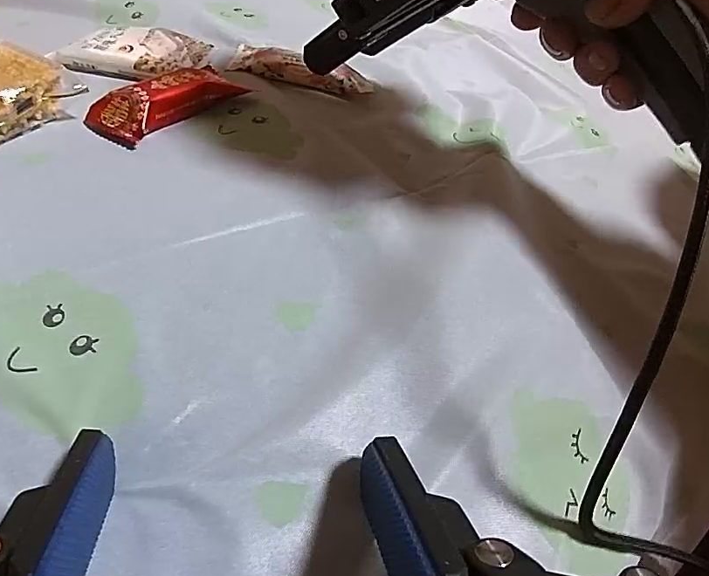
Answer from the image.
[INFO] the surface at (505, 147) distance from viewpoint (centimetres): 27.3
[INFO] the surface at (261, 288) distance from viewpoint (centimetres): 15.8
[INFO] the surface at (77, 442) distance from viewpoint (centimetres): 9.8
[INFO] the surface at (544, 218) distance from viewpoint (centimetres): 23.1
